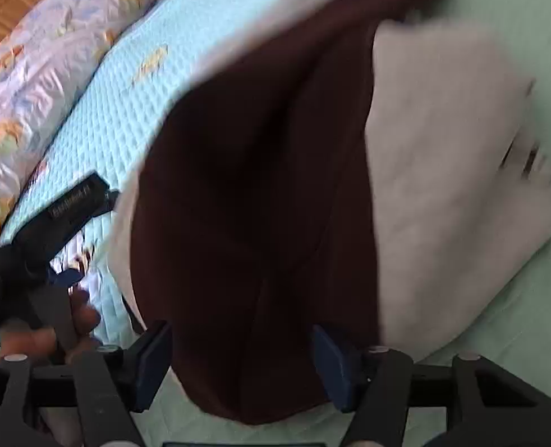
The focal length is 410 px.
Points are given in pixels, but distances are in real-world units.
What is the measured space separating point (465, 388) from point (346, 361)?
3.0cm

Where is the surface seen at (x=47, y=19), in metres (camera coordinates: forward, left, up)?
(0.959, 0.636, 0.589)

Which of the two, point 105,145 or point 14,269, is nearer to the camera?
point 14,269

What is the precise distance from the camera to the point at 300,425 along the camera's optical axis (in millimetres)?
178

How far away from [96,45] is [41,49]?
149mm

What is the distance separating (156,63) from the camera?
27.17 inches

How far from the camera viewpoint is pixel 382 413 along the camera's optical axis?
68mm

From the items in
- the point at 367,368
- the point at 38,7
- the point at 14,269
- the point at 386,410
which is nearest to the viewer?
the point at 386,410

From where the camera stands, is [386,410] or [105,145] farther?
[105,145]

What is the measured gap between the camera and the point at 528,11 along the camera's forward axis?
0.812 ft

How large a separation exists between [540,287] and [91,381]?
18.5cm

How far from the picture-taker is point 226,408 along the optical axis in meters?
0.165

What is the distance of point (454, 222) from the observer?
0.550 ft

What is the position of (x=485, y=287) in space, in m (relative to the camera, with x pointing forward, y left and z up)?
(0.170, -0.095, -0.028)

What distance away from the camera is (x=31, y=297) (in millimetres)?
237

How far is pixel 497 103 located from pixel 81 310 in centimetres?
28.2

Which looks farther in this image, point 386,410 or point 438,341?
point 438,341

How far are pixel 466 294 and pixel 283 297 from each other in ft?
0.270

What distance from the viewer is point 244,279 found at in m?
0.177

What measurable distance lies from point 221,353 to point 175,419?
0.356ft

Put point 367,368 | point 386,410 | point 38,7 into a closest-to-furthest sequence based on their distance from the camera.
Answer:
1. point 386,410
2. point 367,368
3. point 38,7

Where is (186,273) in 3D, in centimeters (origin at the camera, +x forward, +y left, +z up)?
(16.8, 3.7, -2.0)

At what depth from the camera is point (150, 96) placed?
0.608 m
